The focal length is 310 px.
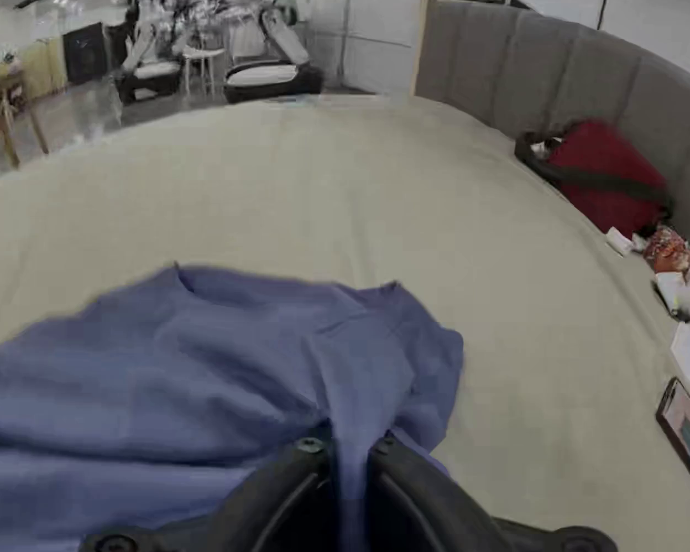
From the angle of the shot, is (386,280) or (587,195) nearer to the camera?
(386,280)

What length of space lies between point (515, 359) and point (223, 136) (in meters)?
0.529

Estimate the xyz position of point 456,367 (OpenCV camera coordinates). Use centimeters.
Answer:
(6.6, 5.4, 17.5)

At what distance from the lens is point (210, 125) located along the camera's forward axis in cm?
52.9

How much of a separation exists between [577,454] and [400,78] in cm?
276.5

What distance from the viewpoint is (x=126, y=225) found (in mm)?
292

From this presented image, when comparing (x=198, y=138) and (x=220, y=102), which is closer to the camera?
(x=198, y=138)

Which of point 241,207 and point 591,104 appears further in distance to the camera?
point 591,104

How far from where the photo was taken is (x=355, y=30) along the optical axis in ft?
7.739

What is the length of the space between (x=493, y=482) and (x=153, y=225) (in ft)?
1.226

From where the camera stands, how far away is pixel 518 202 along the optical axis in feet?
1.279

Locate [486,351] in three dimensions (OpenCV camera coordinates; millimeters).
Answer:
(106, 56, 217)

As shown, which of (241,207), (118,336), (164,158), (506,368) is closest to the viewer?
(118,336)

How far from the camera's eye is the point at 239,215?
312mm

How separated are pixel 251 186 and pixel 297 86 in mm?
1985

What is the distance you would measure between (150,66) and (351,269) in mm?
3484

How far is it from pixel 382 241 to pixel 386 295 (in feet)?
0.257

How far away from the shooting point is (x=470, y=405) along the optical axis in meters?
0.172

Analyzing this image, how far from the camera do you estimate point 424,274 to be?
27.0cm

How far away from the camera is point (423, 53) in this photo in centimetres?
81.1

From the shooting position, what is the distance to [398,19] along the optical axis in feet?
6.475

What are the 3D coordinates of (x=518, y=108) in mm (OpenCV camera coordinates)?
(418, -412, 619)

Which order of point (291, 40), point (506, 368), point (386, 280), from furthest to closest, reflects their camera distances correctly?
point (291, 40), point (386, 280), point (506, 368)
